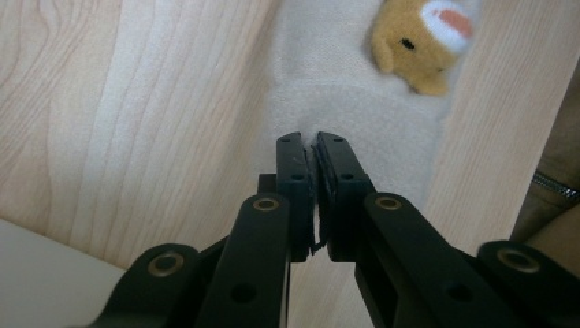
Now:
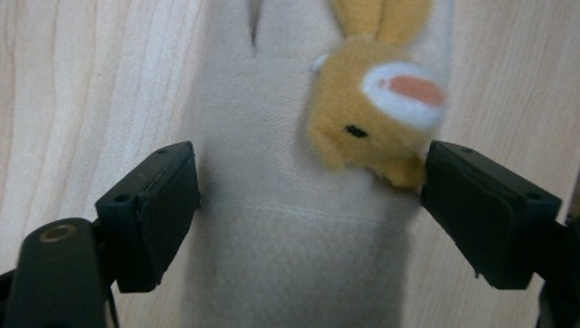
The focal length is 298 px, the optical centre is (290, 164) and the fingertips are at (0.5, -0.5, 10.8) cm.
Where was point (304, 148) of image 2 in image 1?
[368, 50]
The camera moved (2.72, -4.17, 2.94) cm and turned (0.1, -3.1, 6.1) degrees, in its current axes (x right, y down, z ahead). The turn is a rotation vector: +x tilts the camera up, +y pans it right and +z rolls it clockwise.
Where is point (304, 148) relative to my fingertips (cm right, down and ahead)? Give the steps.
In image 1: (368, 50)
Lens distortion: small
With the camera's turn undone = (368, 50) rotated by (-0.1, 3.1, -6.1) degrees = (373, 40)
Disparity in y = 40 - 148 = -108 px
Pixels from centre = 40 - 164 = -124 px
Depth = (focal length · move down - pixels from centre · move ahead) / disparity = (298 · (-4.17) - (-124) · 2.94) / (-108) = (-1242.66 - (-364.56)) / (-108) = -878.1 / (-108) = 8.1 cm
Right of the camera = (x - centre x) · depth / focal length = (304 - 290) · 8.1 / 298 = 0.4 cm
Down from the camera = (y - centre y) · depth / focal length = (148 - 164) · 8.1 / 298 = -0.4 cm
From the fingertips = (right, down, depth) - fingertips = (0.4, -0.4, 8.1) - (0.5, -0.5, 10.8) = (-0.1, 0.1, -2.7) cm
Between the fingers? maybe
